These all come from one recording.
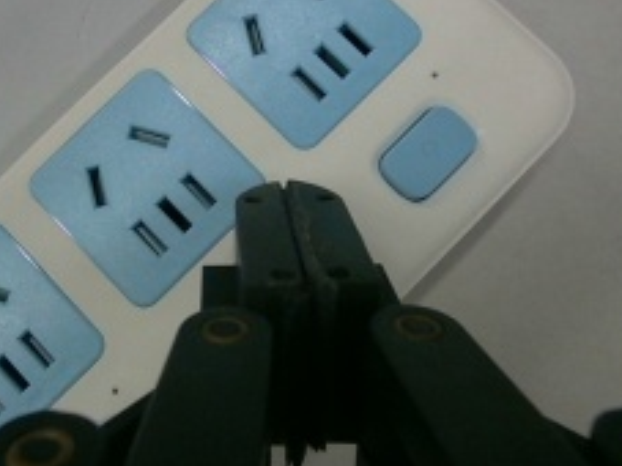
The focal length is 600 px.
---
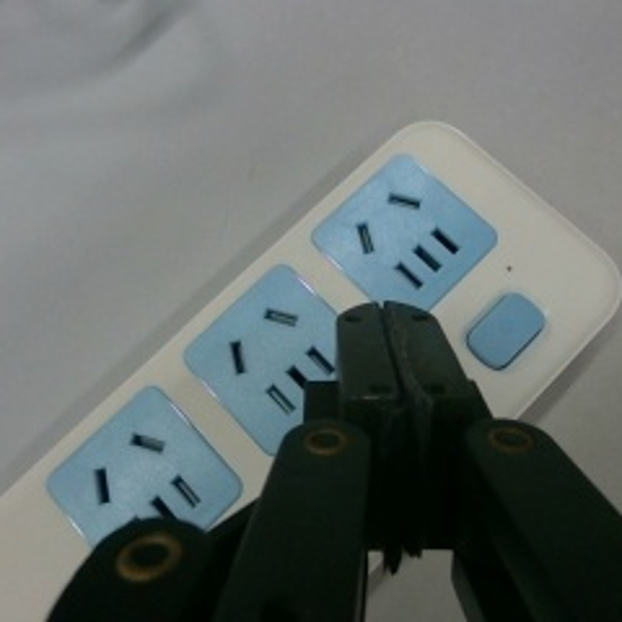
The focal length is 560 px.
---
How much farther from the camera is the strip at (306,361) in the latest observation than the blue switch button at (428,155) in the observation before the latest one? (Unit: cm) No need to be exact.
2 cm
